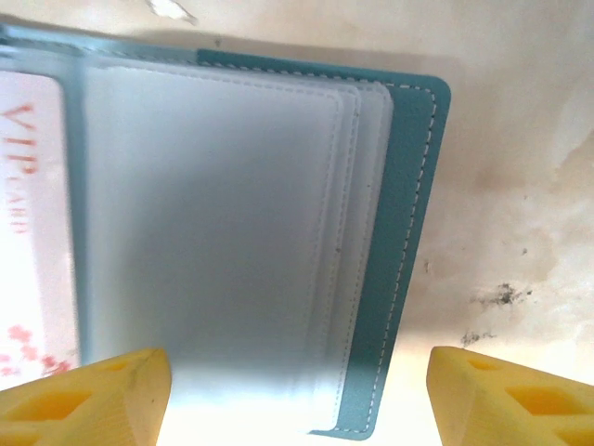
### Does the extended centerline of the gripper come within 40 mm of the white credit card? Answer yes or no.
no

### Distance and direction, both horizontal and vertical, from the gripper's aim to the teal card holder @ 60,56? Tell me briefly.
It needs 53 mm left and 72 mm up.

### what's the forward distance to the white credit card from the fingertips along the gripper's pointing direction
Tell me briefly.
I'd say 7 mm.

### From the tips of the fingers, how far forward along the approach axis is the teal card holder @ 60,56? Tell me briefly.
Close to 20 mm.

